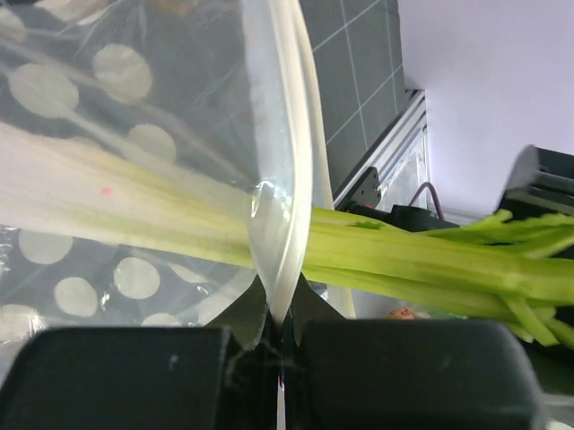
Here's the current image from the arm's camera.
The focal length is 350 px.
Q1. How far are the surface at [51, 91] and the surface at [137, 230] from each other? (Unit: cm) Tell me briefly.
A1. 10.8 cm

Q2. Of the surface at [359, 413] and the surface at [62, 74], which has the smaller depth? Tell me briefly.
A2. The surface at [359, 413] is closest.

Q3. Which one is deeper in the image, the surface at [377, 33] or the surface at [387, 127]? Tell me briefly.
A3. It would be the surface at [387, 127].

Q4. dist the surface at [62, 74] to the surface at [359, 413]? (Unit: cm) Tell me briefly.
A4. ~28.2 cm

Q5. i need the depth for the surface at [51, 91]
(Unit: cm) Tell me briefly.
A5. It's about 23.2 cm away.

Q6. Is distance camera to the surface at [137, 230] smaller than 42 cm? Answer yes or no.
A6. Yes

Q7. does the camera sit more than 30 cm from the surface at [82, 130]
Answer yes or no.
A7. No

